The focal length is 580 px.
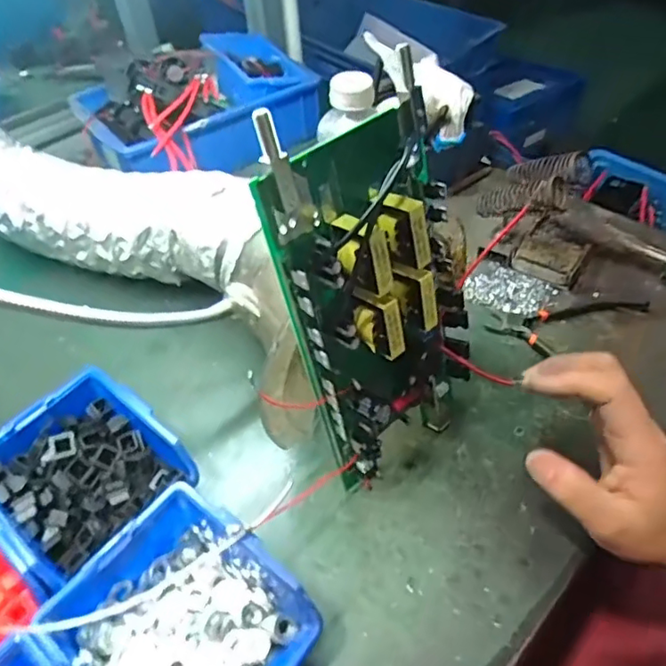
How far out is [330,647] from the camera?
1.243ft

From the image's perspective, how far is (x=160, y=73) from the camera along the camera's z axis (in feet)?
2.511

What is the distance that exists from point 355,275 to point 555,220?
375mm

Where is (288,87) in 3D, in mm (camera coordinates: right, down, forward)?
(-60, -332, 779)

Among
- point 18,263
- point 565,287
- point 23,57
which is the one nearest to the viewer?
point 565,287

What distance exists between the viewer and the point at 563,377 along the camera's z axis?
352 millimetres

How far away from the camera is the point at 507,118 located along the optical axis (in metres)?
2.024

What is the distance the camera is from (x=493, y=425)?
49.1cm

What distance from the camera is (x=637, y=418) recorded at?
1.121ft

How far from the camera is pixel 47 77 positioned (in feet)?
3.310

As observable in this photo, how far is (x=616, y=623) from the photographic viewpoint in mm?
560

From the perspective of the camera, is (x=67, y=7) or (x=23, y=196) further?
(x=67, y=7)

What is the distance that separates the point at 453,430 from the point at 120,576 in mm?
277

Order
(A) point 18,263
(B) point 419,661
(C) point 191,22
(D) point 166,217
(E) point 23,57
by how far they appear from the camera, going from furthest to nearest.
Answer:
(E) point 23,57
(C) point 191,22
(A) point 18,263
(D) point 166,217
(B) point 419,661

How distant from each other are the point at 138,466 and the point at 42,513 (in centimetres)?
7.2

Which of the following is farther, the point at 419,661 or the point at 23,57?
the point at 23,57

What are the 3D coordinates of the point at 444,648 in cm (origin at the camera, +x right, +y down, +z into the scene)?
(7.2, 20.5, 37.4)

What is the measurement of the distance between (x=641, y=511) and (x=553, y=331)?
0.803 feet

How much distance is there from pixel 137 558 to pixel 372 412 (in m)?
0.190

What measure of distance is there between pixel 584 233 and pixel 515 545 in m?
0.355

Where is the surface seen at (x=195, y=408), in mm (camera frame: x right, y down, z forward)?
(-125, 68, 522)

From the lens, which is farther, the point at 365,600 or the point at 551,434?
the point at 551,434

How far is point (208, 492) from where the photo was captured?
466 mm
